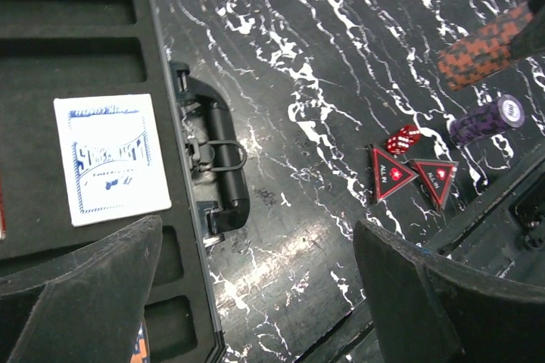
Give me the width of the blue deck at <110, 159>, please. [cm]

6.5 cm wide.

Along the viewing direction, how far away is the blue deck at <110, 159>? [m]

The depth is 0.233 m.

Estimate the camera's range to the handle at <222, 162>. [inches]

Maybe 11.7 in.

